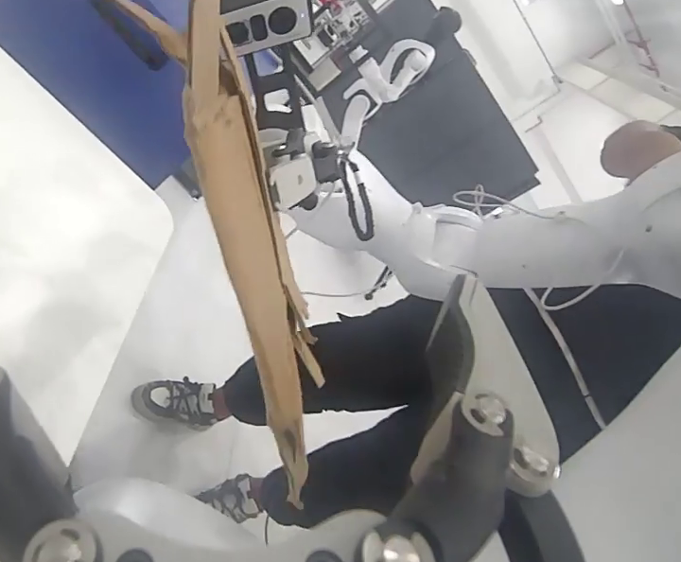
distance camera the surface at <545, 0>
Round it. Reply in plain English. Answer: 263 inches.
What's the front-to-back distance from the surface at <445, 518> to the surface at <58, 419>, relative to the camera? Round it. Reply in plain English. Answer: 11 inches farther.
The surface at <664, 279> and the surface at <495, 480>: which is further from the camera? Reply in plain English. Answer: Farther: the surface at <664, 279>
What's the z-distance of the surface at <575, 401> from the camera? Round it. Reply in plain English. Answer: I'd say 30 inches.
Depth reading at the surface at <495, 497>? Round it. Reply in plain English. Answer: About 3 inches.
How much distance lies between the surface at <575, 401> and the surface at <664, 279>, point to point? Round it. Reply in plain English. Answer: About 13 inches.
